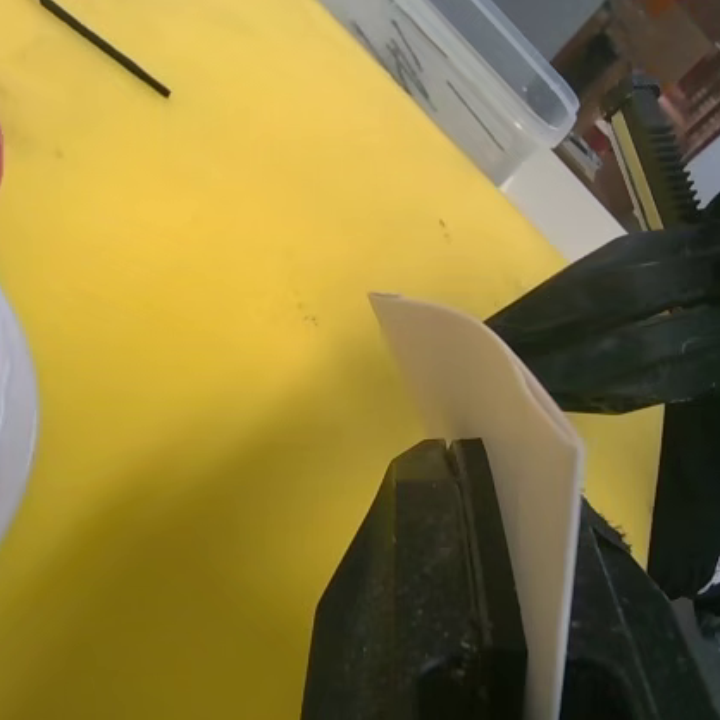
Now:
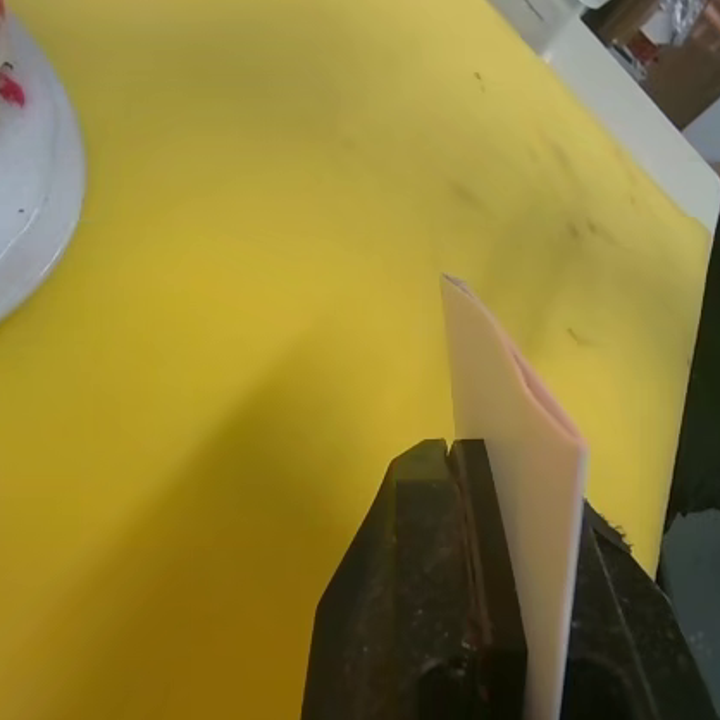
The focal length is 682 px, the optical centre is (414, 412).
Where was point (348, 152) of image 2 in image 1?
[314, 332]
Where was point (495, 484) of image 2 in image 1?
on the gripper
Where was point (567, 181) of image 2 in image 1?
hidden
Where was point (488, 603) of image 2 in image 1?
on the gripper
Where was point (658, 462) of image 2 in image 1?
hidden
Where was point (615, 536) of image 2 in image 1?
on the gripper
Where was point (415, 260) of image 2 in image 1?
[382, 446]
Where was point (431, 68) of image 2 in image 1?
[397, 221]
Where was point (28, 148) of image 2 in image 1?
out of view
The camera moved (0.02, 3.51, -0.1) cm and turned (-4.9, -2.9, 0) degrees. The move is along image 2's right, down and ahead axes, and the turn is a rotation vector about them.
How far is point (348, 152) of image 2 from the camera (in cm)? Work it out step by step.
Same point in image 1: (314, 332)
Lens distortion: small
Without the rotation = (314, 332) rotated by (4.9, 2.9, 0) degrees = (348, 273)
Disparity in y = 273 − 152 = 121 px
Pixels from centre = 273 − 412 = -139 px
Depth = (focal length × move down − pixels from centre × move ahead) ÷ disparity = (682 × 3.51 − (-139) × (-0.1)) ÷ 121 = (2393.82 − 13.9) ÷ 121 = 2379.92 ÷ 121 = 19.7 cm
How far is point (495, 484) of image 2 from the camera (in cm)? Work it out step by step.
Same point in image 1: it moves with the camera, so can't triangulate
Depth by eye ≈ 7.5 cm
